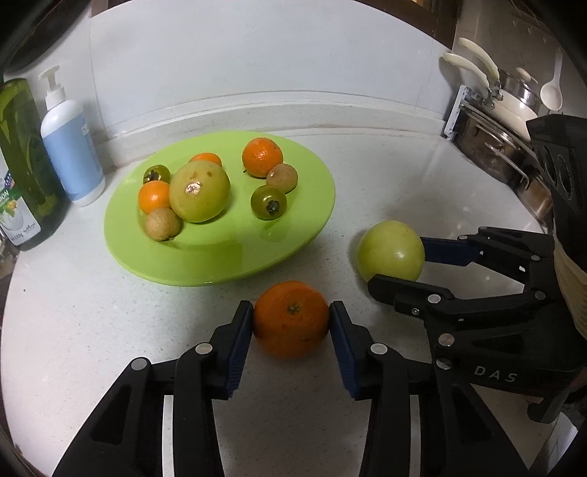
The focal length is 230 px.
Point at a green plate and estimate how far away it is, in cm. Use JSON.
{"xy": [228, 257], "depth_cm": 14.7}
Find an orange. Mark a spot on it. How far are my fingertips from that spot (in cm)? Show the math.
Where the fingertips would meet: at (290, 308), depth ≈ 13.1 cm
Orange: at (291, 318), depth ≈ 10.0 cm
Ahead = object depth - fingertip depth = 10.0 - 13.1 = -3.1 cm
Right of the fingertips ≈ 0.0 cm
Down from the fingertips ≈ -0.3 cm
Total distance = √(ahead² + right² + down²) = √((-3.1)² + 0.0² + (-0.3)²) = 3.1 cm
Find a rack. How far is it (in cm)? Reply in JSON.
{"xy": [455, 113], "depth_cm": 37.1}
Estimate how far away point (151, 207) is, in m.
0.155
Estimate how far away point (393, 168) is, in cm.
27.3
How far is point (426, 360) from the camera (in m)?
0.120
